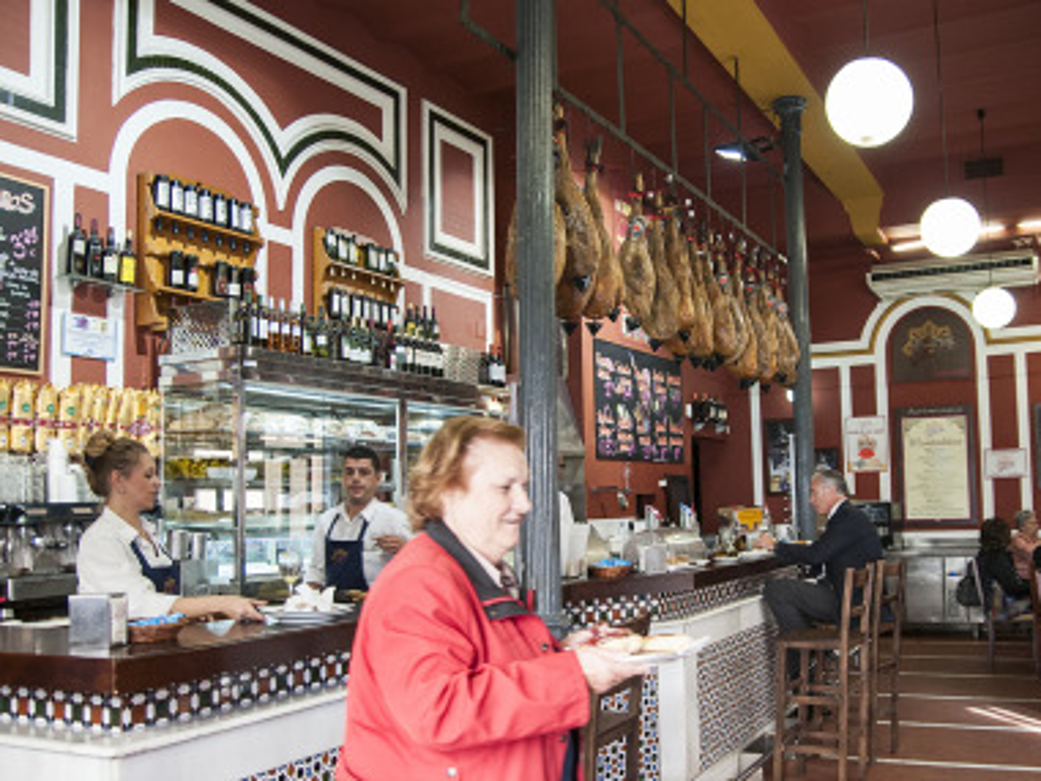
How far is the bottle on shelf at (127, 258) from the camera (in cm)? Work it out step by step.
Endpoints: (128, 236), (126, 286)
Real span ≈ 25.7 cm
Span in the image = sqrt((128 - 126)^2 + (286 - 236)^2) = 50 px
Focal length ≈ 970 px
Depth = focal length * real span / span in the image = 970 * 25.7 / 50 = 498.6 cm
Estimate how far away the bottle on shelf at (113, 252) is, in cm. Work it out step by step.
Endpoints: (111, 227), (110, 283)
Real span ≈ 28.4 cm
Span in the image = sqrt((111 - 110)^2 + (283 - 227)^2) = 56 px
Depth = focal length * real span / span in the image = 970 * 28.4 / 56 = 491.9 cm
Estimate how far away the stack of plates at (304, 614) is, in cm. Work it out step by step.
Endpoints: (263, 617), (356, 612)
Real span ≈ 28.1 cm
Span in the image = sqrt((356 - 263)^2 + (617 - 612)^2) = 93 px
Depth = focal length * real span / span in the image = 970 * 28.1 / 93 = 293.1 cm
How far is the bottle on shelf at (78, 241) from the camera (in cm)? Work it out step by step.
Endpoints: (78, 212), (75, 278)
Real span ≈ 32.7 cm
Span in the image = sqrt((78 - 75)^2 + (278 - 212)^2) = 66 px
Depth = focal length * real span / span in the image = 970 * 32.7 / 66 = 480.6 cm
